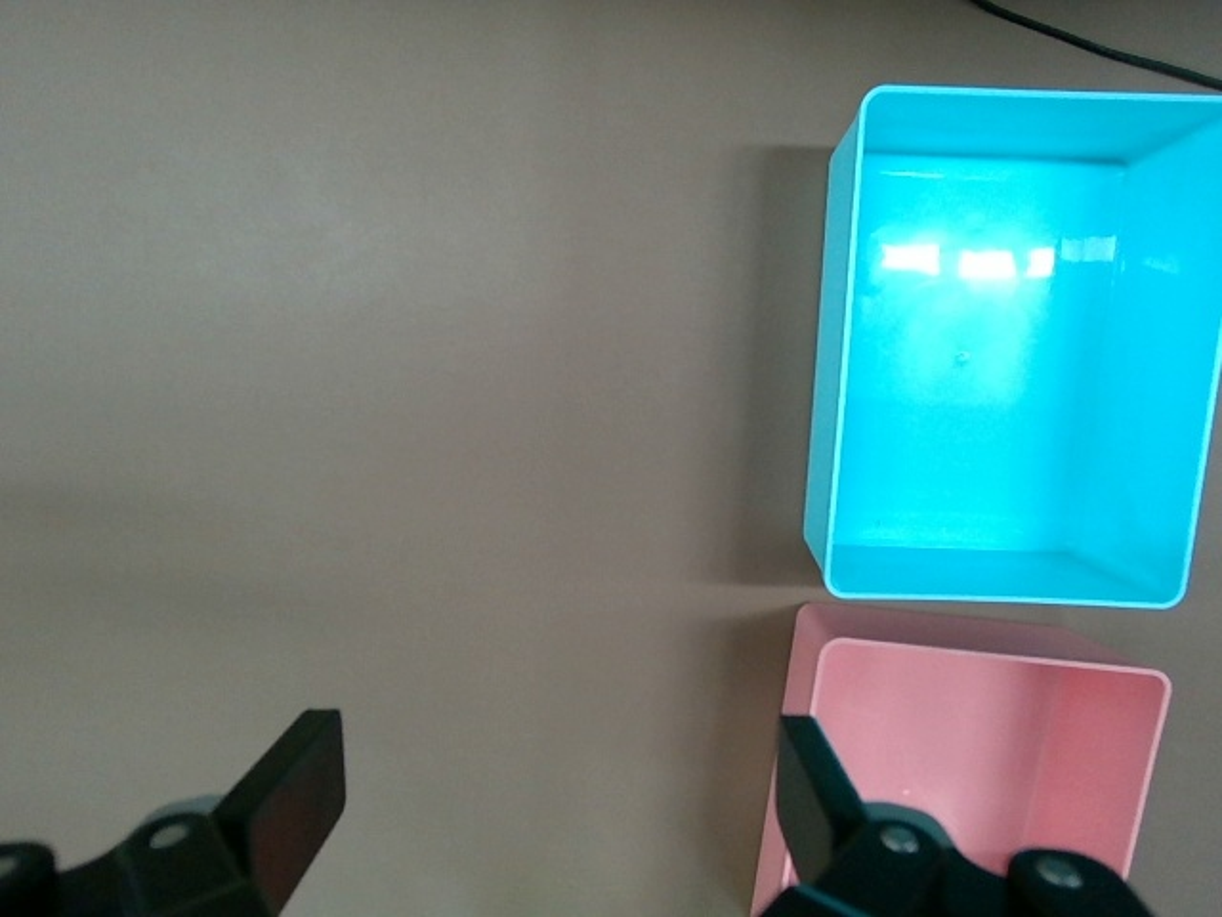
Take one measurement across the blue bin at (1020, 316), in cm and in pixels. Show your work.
Actual size ≈ 31.5 cm
Opposite edges: (1007, 600), (1024, 90)
Size in the image = √((1024 − 1007)² + (600 − 90)²) = 510 px
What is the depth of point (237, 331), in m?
0.560
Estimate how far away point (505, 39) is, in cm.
52.7
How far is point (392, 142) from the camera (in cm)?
53.8
